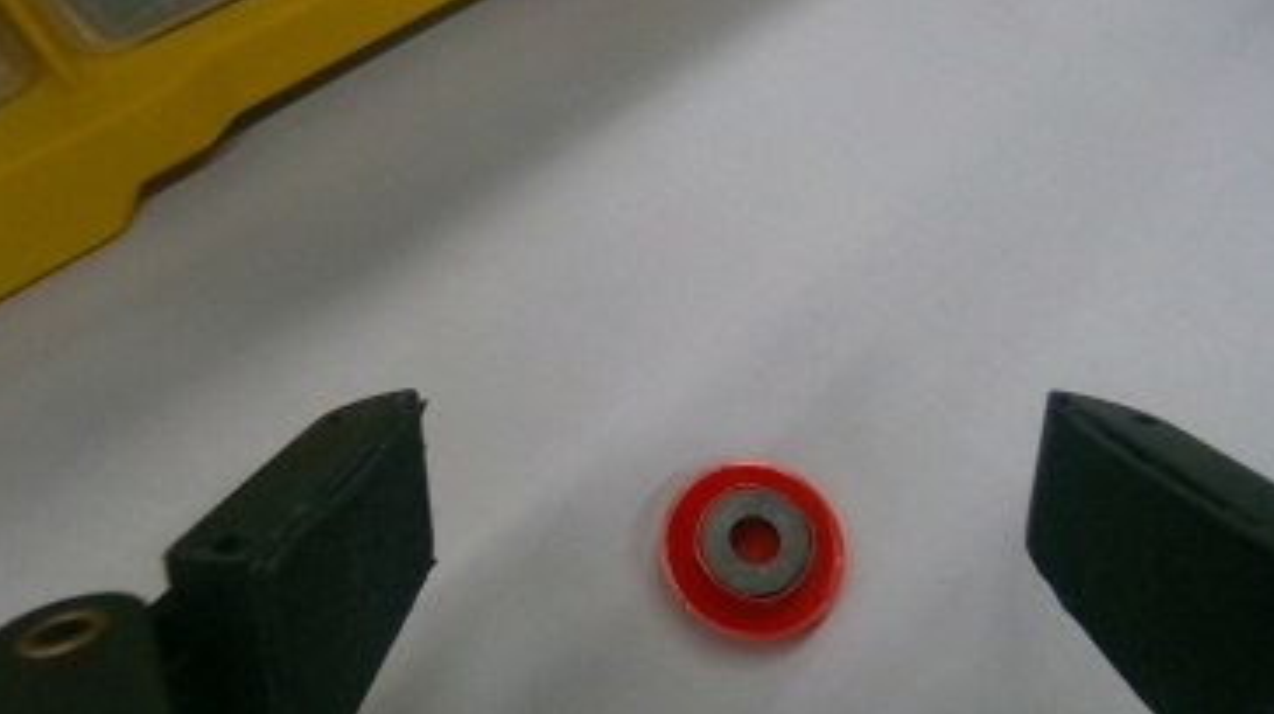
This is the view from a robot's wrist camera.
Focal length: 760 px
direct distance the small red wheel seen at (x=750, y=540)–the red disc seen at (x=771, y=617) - 0.5 inches
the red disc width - 1.1 inches
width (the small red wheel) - 1.1 inches
